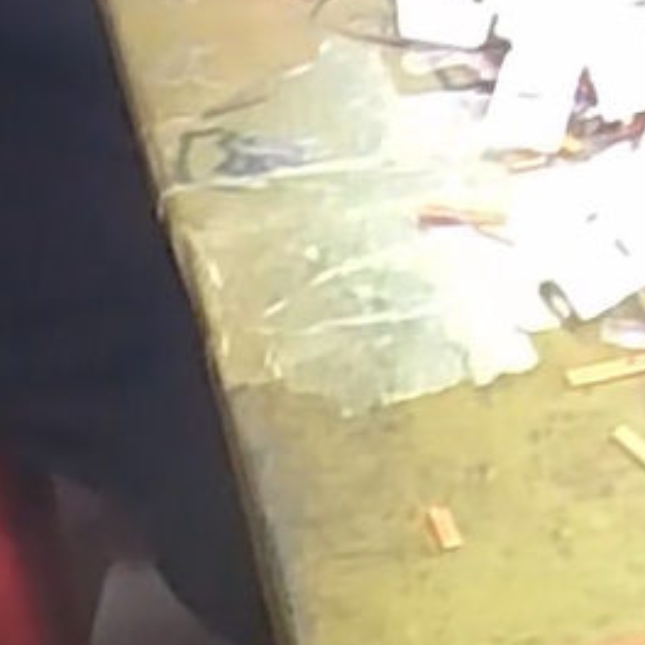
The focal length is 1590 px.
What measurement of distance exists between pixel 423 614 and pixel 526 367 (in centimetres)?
7.0

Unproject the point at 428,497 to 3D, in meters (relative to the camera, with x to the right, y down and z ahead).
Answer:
(0.021, 0.035, 0.322)

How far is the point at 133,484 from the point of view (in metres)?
0.784

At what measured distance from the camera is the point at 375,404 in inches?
13.35

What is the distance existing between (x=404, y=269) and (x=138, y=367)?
379 mm

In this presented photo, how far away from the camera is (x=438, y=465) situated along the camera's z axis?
1.077ft

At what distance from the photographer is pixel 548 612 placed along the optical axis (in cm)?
30.4

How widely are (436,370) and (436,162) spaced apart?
71mm

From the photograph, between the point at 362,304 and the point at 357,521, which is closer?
the point at 357,521

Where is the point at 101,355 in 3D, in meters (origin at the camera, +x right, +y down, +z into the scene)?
(-0.102, 0.015, 0.736)

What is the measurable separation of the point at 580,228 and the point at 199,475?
0.415 meters

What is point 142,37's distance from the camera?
43.6 centimetres

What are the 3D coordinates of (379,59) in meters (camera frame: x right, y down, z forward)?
(0.016, -0.071, 0.425)

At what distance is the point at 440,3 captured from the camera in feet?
1.427

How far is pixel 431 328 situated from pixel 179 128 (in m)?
0.093

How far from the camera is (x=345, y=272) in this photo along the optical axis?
0.366 metres

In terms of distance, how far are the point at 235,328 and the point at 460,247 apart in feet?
0.196

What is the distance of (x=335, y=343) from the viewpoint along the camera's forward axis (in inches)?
13.79

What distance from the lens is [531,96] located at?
404mm

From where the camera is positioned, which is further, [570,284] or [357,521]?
[570,284]
